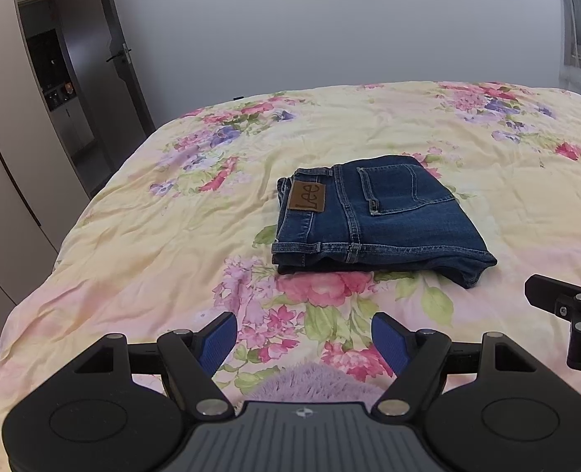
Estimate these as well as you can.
<question>Find the depth of the spot at pixel [175, 178].
A. 1116 mm B. 699 mm</question>
<answer>B</answer>
<question>Give the depth of the spot at pixel [215, 396] relative to the camera.
A. 261 mm B. 164 mm C. 64 mm D. 103 mm</question>
<answer>C</answer>
<question>Is the spot at pixel [376, 168] nearer the camera than the spot at pixel [112, 217] is?
A. Yes B. No</question>
<answer>A</answer>
<question>From the camera's point of view, which is nearer: the spot at pixel [423, 400] or the spot at pixel [448, 329]?
A. the spot at pixel [423, 400] B. the spot at pixel [448, 329]</question>
<answer>A</answer>
<question>Depth estimate for the spot at pixel [100, 135], please.
A. 5137 mm B. 2389 mm C. 1111 mm</question>
<answer>B</answer>
<question>Length of the straight line joining the spot at pixel [376, 168] and the spot at pixel [175, 178]?
A. 136 mm B. 253 mm C. 73 mm D. 469 mm</question>
<answer>D</answer>
